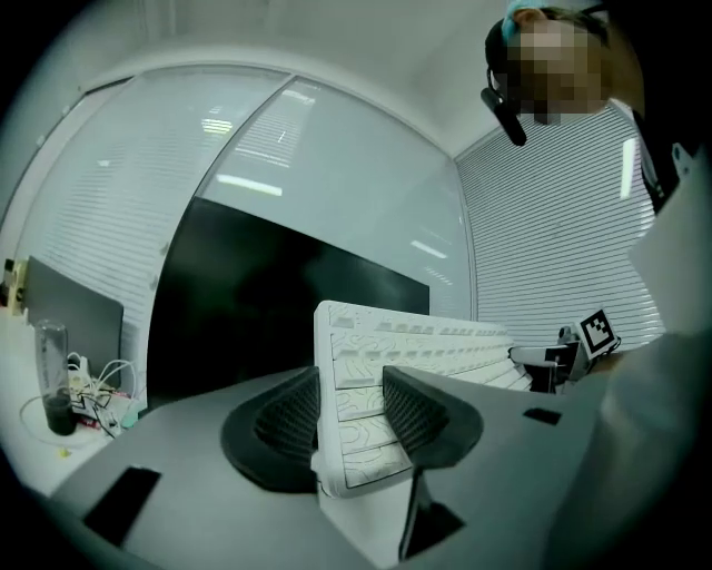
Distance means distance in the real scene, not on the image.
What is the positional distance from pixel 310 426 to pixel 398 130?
1.321 metres

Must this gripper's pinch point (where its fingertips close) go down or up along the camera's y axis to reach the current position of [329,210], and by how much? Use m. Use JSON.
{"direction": "up", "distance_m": 0.295}

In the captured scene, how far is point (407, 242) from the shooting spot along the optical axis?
65.7 cm

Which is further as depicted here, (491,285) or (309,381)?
(491,285)

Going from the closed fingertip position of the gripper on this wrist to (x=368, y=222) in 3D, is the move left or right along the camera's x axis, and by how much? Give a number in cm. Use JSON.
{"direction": "right", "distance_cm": 4.5}

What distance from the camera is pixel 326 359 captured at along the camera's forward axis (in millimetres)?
100

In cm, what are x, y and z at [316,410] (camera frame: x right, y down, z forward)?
(-2.2, 7.5, 8.4)

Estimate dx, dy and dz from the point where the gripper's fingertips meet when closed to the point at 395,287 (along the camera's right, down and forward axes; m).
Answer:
(0.102, -0.043, 0.328)

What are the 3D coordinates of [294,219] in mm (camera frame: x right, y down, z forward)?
(-179, -192, 470)

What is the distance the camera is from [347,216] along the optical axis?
0.553 metres

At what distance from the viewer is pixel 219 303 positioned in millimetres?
219

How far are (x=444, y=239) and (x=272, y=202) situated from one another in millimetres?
781

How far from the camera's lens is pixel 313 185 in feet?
1.687

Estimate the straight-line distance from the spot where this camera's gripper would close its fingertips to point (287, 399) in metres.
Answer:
0.063

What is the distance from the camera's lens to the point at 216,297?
21.7 cm

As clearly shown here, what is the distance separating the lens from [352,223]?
0.557 meters

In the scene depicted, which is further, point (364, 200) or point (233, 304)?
point (364, 200)

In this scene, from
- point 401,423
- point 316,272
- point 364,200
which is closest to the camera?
point 401,423

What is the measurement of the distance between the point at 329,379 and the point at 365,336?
0.120 ft

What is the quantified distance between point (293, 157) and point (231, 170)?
216mm

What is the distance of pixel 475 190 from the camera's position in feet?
2.751

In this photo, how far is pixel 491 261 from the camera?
2.417 feet

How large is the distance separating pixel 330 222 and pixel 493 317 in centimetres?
86.2

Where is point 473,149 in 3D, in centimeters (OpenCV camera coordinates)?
(82.8, -93.3, 83.2)

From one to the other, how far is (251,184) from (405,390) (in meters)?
0.611

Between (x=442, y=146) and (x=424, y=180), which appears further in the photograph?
(x=442, y=146)

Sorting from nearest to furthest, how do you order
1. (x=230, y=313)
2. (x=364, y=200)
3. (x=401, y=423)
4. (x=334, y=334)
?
1. (x=401, y=423)
2. (x=334, y=334)
3. (x=230, y=313)
4. (x=364, y=200)
